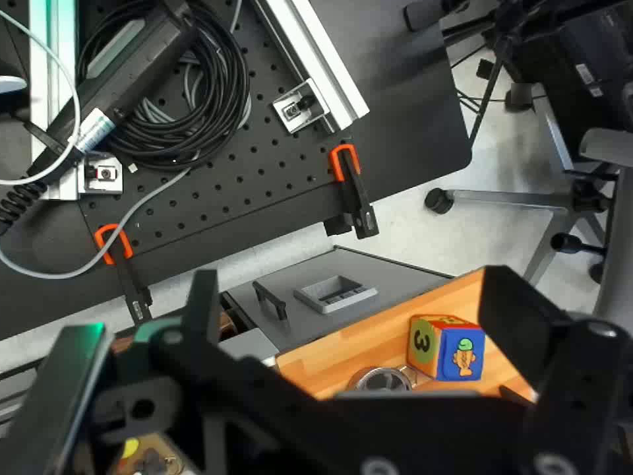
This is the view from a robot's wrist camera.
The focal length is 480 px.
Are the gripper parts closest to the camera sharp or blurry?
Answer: Blurry
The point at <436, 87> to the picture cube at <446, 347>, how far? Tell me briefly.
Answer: Straight line: 0.344 metres.
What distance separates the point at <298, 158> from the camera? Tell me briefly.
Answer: The depth is 0.562 metres.
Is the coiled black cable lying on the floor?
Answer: No, the coiled black cable is lying on the dark table.
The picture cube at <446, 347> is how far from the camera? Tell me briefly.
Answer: Maybe 0.680 metres.
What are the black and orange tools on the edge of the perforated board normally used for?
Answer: They are clamps, which are normally used to hold things firmly in place.
